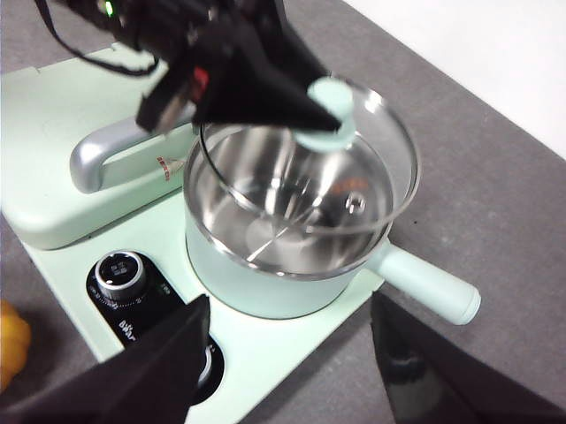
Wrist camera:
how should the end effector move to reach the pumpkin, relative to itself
left: 20.2 centimeters, down: 11.4 centimeters, forward: 13.7 centimeters

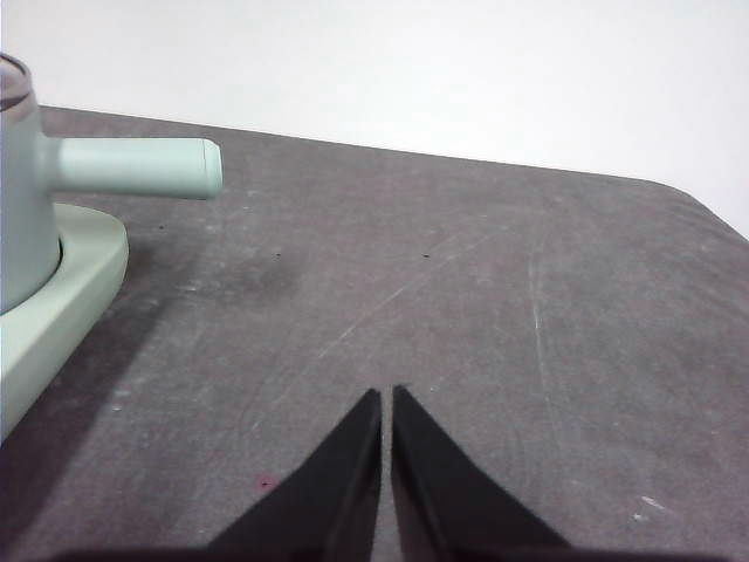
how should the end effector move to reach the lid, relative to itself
left: 17.4 centimeters, up: 7.2 centimeters, forward: 16.2 centimeters

